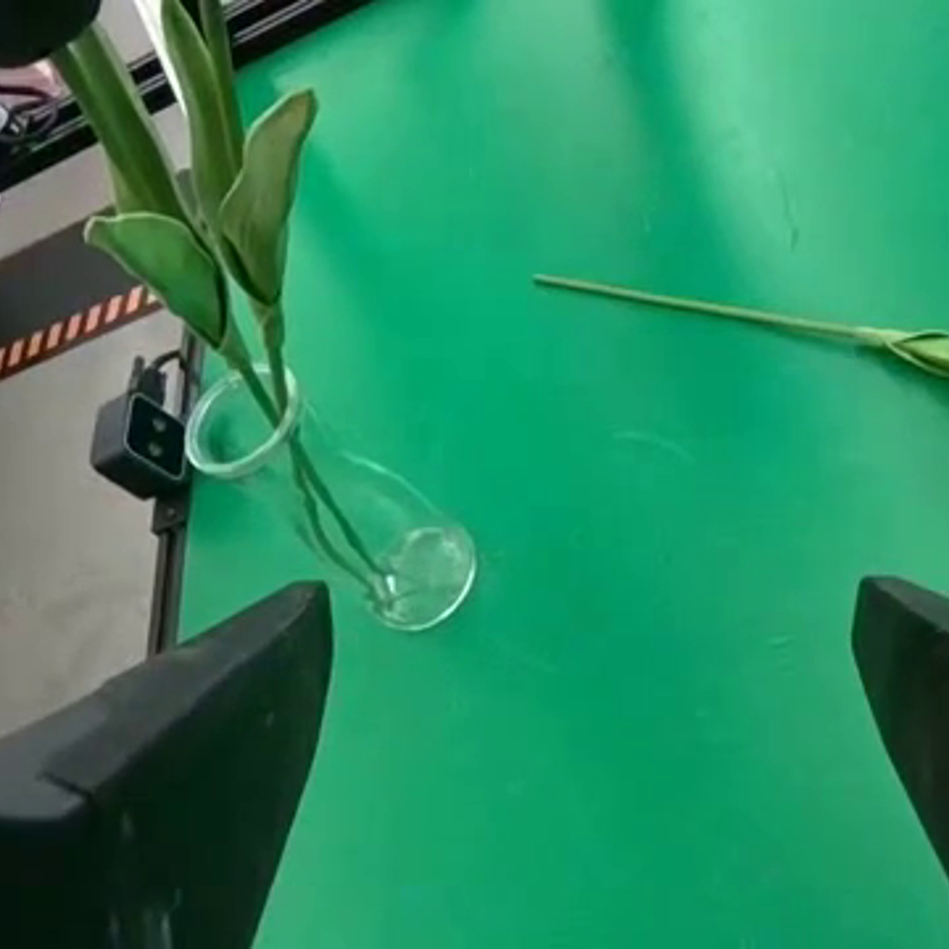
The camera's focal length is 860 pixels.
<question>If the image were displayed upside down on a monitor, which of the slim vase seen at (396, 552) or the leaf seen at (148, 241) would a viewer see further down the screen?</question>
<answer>the leaf</answer>
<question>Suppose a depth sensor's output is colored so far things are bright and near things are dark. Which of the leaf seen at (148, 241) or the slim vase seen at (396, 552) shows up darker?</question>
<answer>the leaf</answer>
